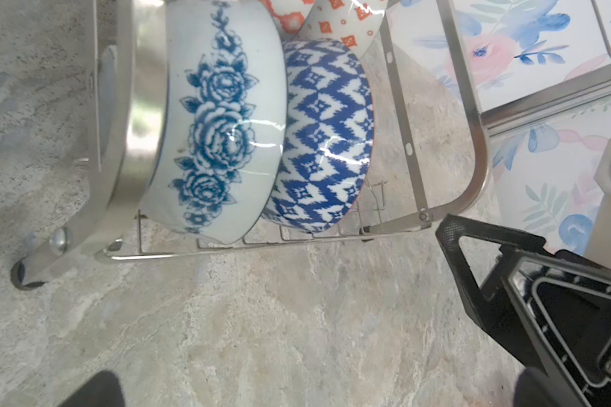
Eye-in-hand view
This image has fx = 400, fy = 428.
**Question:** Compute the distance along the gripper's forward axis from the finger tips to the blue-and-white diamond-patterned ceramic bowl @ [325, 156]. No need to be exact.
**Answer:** Around 126 mm forward.

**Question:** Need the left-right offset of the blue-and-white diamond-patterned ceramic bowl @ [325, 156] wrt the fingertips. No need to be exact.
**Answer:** Roughly 6 mm right.

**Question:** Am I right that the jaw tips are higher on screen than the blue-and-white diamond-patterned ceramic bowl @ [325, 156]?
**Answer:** No.

